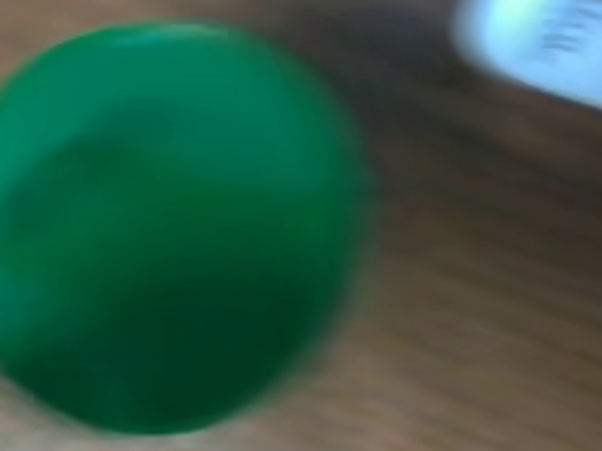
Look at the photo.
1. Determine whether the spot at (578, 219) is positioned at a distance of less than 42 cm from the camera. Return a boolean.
True
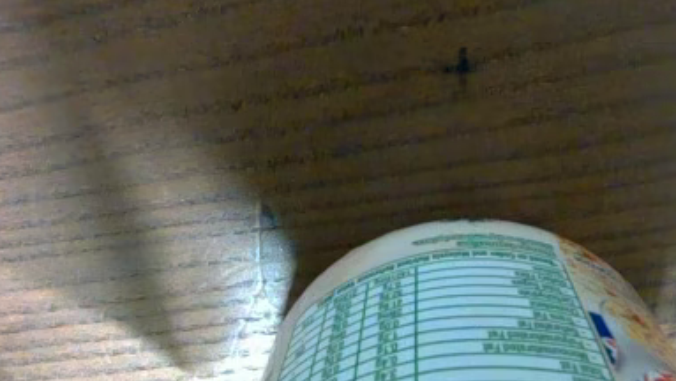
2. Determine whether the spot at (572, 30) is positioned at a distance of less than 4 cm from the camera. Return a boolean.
False
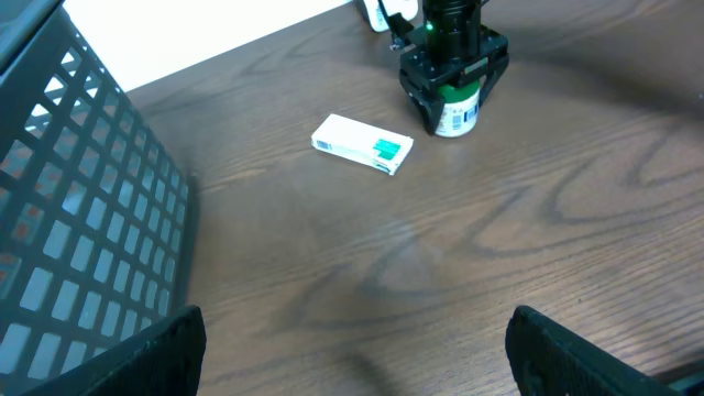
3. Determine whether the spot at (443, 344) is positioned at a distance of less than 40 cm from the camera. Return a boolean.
True
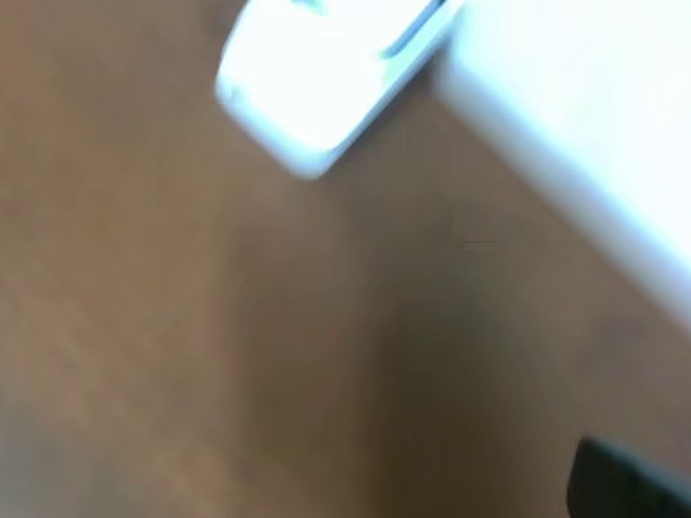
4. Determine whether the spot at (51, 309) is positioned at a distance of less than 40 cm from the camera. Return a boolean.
True
